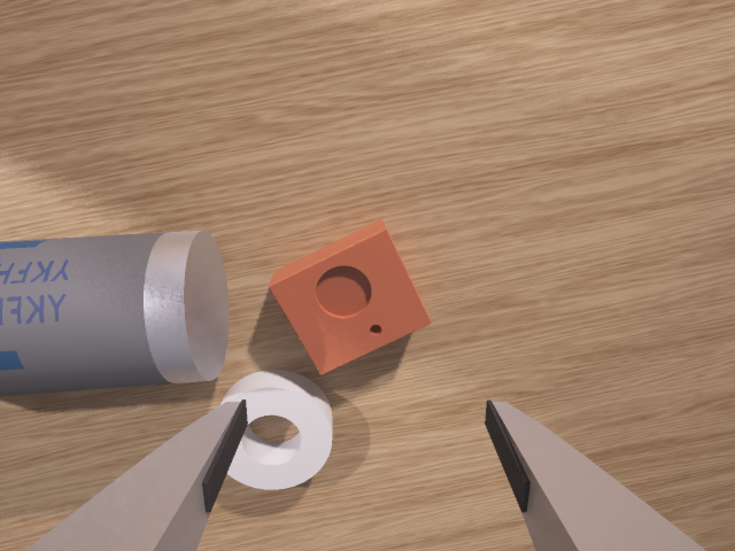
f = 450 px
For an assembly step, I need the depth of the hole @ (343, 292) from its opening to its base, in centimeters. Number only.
0.4
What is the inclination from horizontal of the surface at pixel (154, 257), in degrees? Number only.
57
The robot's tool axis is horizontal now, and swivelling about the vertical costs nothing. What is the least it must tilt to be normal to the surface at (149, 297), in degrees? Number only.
63
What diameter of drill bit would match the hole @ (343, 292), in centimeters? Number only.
2.7
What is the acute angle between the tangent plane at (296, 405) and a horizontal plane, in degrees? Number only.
0
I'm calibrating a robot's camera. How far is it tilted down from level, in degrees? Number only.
72
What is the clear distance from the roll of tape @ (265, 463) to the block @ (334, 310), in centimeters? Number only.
1.8
